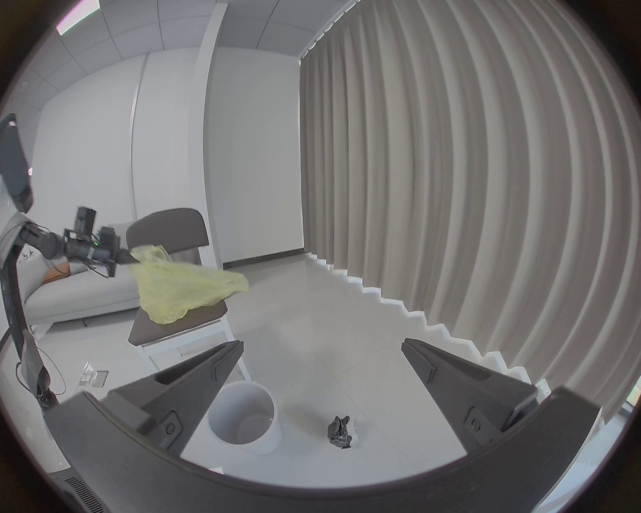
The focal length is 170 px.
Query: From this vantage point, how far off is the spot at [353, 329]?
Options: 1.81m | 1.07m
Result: 1.07m
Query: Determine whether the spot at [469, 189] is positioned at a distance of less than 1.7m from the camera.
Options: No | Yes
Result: Yes
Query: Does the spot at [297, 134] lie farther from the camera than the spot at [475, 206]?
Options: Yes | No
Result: Yes
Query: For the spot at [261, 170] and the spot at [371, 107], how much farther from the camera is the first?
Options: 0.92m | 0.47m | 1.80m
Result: 0.92m
